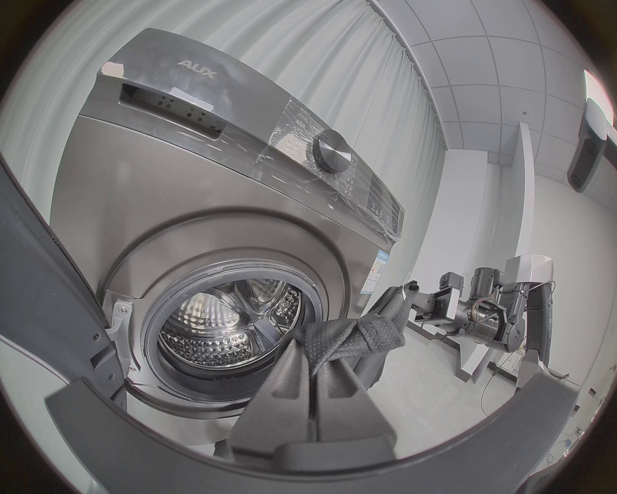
closer to viewer the spot at pixel [267, 241] vs the spot at pixel [173, 158]: The spot at pixel [173, 158].
measured depth of the spot at pixel [238, 314]: 0.55 metres.
camera depth of the spot at pixel [177, 150]: 0.12 metres.
the spot at pixel [201, 205] distance to camera: 0.15 metres.
sensor-to-spot at pixel [401, 168] distance: 1.27 metres.
depth to the spot at pixel [404, 200]: 1.46 metres.
the spot at pixel [173, 158] distance from the spot at pixel [238, 314]: 0.56 metres.
